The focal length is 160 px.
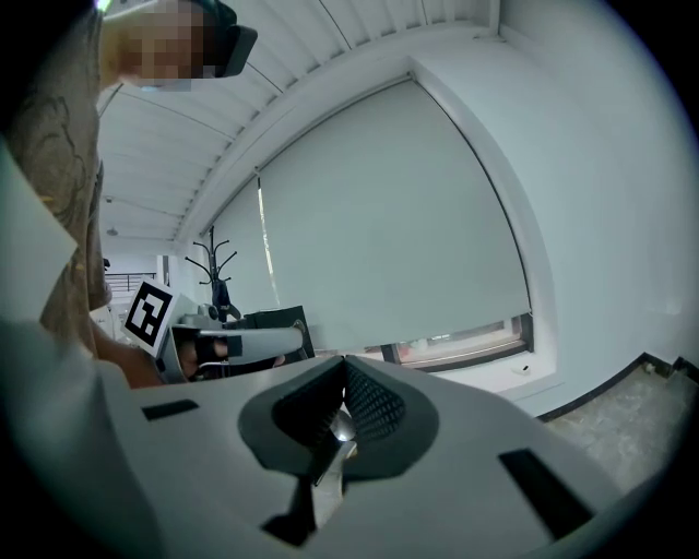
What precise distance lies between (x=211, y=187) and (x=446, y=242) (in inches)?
98.88

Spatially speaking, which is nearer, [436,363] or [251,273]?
[436,363]

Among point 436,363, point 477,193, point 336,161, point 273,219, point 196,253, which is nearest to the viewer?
point 477,193

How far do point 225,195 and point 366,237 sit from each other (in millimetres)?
2029

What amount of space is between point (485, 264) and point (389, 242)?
548mm

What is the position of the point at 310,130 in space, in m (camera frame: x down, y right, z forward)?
(-1.328, -0.342, 1.177)

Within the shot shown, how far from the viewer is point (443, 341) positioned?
1.057 metres

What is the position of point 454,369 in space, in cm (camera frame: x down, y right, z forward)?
(58.0, 66.9, 85.9)

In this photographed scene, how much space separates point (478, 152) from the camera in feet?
2.183

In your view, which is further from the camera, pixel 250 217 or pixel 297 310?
pixel 250 217

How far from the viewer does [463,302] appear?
78.1cm

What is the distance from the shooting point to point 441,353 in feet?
3.361

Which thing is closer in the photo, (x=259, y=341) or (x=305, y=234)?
(x=259, y=341)

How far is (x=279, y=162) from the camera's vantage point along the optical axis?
4.399ft

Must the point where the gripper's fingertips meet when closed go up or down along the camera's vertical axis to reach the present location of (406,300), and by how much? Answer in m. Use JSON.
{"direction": "down", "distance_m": 0.080}

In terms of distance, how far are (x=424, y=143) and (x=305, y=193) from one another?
0.922 meters

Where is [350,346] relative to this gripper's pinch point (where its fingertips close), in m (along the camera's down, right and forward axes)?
(0.418, 0.016, 0.971)

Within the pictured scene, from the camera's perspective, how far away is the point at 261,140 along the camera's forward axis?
4.009 feet

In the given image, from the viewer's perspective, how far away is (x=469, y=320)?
2.518 feet

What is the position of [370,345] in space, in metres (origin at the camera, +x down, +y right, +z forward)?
(0.438, 0.142, 1.015)

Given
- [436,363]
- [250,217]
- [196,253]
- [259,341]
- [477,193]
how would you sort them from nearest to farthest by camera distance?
[259,341]
[477,193]
[436,363]
[250,217]
[196,253]

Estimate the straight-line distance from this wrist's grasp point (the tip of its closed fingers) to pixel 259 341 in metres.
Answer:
0.080

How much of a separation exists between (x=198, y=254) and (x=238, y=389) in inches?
129.58

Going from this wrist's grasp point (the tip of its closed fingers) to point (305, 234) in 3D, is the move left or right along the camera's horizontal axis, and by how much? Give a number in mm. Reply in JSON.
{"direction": "left", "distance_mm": 323}

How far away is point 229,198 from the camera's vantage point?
1736 mm

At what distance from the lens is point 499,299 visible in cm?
69.4

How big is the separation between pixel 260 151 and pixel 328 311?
1.724 m
